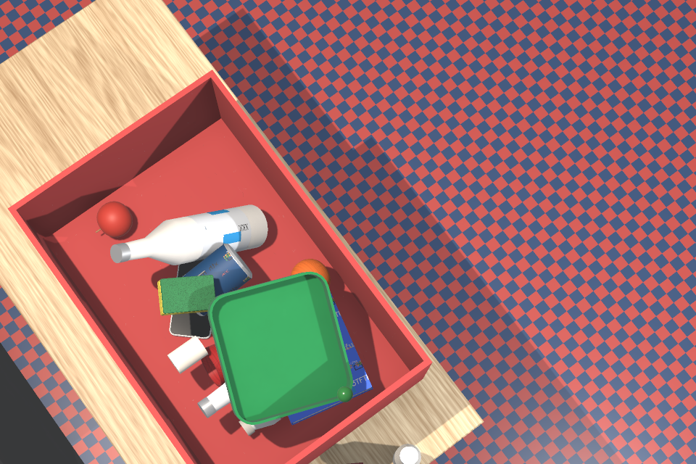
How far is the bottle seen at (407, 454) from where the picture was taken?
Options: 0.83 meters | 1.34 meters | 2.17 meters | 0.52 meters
2.17 meters
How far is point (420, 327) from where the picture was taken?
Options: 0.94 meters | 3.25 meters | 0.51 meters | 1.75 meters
3.25 meters
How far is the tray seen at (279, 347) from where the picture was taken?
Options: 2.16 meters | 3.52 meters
2.16 meters
